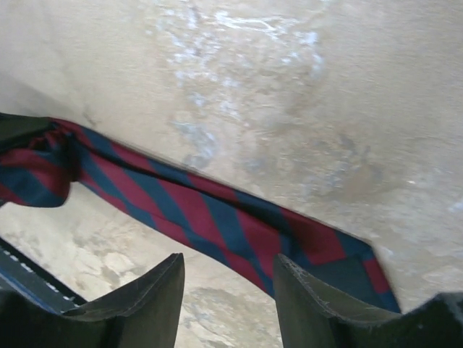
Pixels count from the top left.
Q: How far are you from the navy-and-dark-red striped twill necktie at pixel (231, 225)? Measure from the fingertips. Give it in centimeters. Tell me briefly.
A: Estimated at 4.9 cm.
